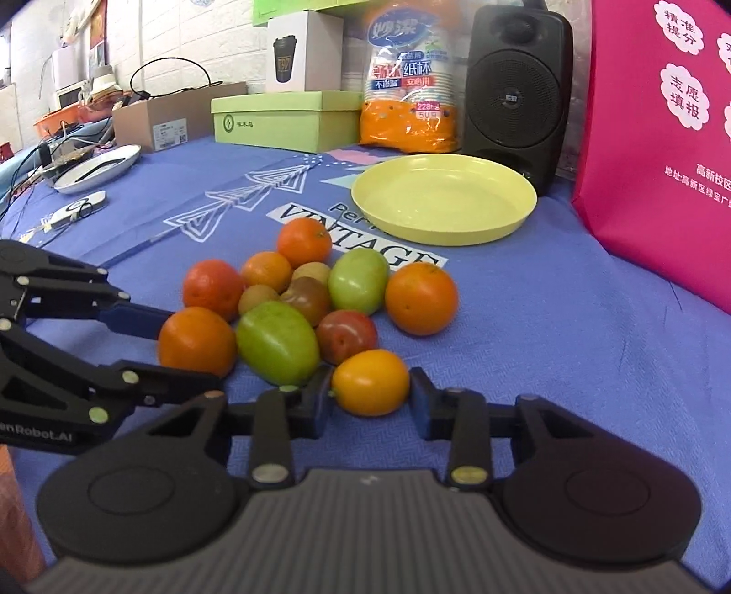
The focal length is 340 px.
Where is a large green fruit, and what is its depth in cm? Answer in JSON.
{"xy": [277, 343], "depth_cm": 15.6}
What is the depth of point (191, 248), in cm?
27.3
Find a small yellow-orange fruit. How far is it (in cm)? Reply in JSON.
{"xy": [370, 382], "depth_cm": 12.1}
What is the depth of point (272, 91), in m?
0.511
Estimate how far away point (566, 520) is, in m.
0.039
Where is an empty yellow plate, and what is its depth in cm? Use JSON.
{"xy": [443, 199], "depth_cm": 34.2}
